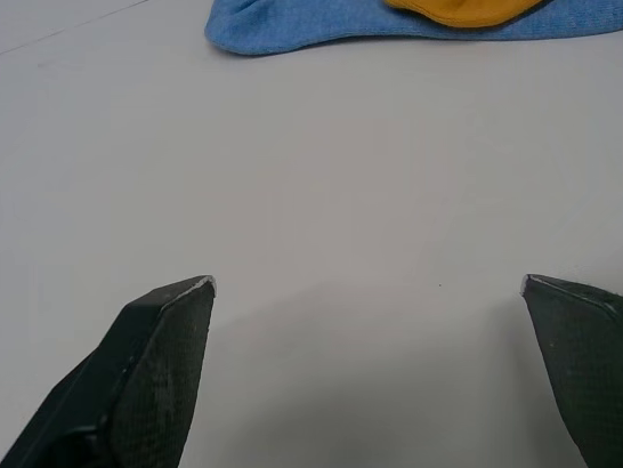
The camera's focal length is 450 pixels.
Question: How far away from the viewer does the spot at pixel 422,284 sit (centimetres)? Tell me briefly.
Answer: Looking through the camera, the spot at pixel 422,284 is about 12.0 centimetres away.

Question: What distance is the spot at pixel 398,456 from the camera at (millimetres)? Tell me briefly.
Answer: The estimated depth of the spot at pixel 398,456 from the camera is 94 millimetres.

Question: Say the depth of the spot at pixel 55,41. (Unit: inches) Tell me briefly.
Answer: The z-distance from the camera to the spot at pixel 55,41 is 11.0 inches.

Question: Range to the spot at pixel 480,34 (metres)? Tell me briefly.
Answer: The distance between the lens and the spot at pixel 480,34 is 0.178 metres.

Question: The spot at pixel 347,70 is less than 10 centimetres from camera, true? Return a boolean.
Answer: False

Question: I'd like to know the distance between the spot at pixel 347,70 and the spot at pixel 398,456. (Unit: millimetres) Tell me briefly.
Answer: The distance from the spot at pixel 347,70 to the spot at pixel 398,456 is 149 millimetres.

